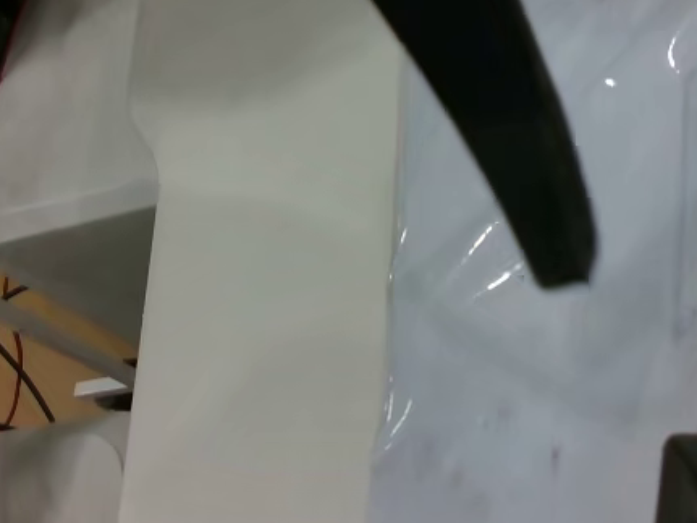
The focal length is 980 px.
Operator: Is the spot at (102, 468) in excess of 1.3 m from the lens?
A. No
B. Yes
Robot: A
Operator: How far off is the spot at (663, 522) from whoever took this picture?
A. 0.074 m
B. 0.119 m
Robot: B
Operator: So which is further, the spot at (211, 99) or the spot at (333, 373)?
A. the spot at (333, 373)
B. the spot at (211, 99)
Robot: B
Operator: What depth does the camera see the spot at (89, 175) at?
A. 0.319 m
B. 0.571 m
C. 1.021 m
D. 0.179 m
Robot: C
